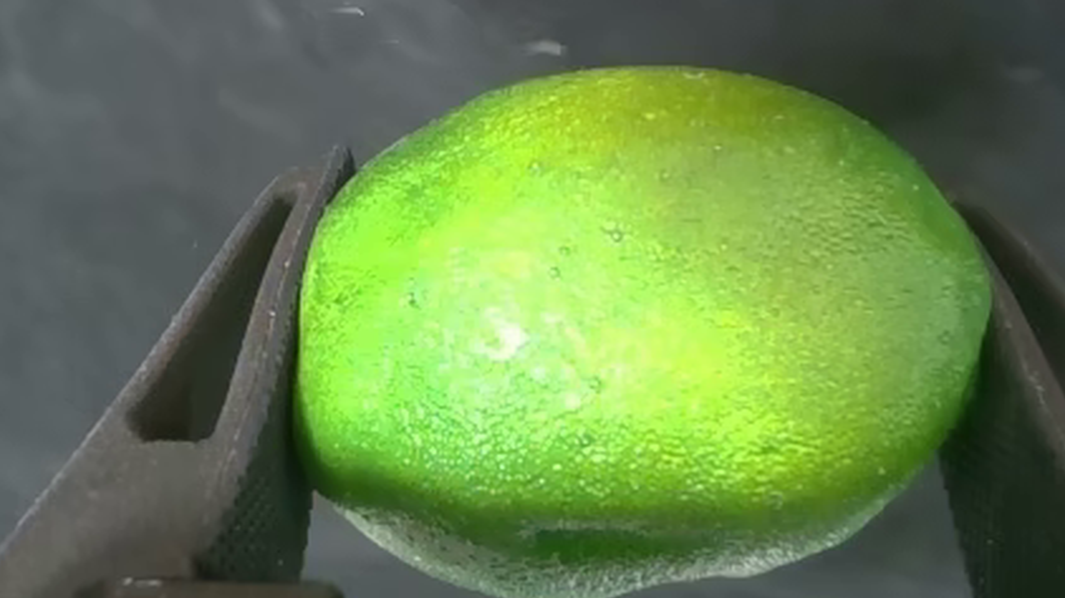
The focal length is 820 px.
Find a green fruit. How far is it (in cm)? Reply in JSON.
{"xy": [647, 301], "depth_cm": 7.5}
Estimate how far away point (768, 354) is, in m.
0.075
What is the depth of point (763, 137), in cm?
8.6
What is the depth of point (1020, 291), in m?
0.096
